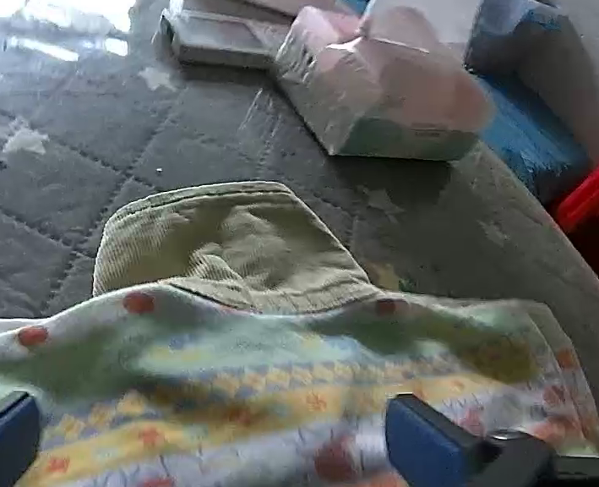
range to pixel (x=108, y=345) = 7 inches
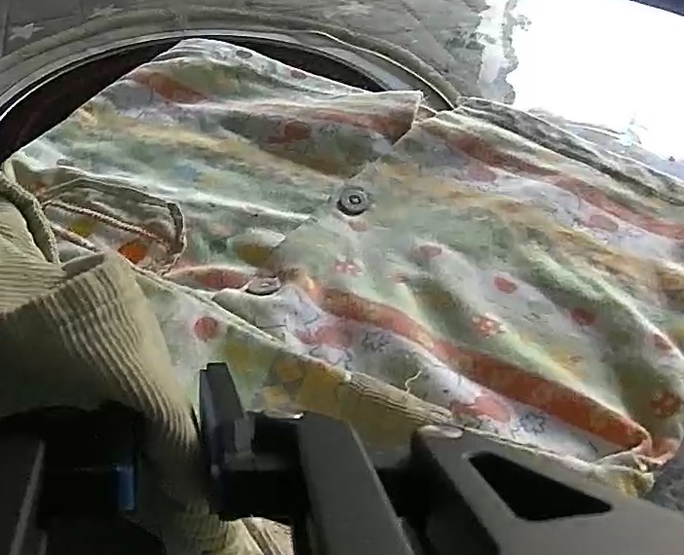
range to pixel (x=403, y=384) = 10 inches
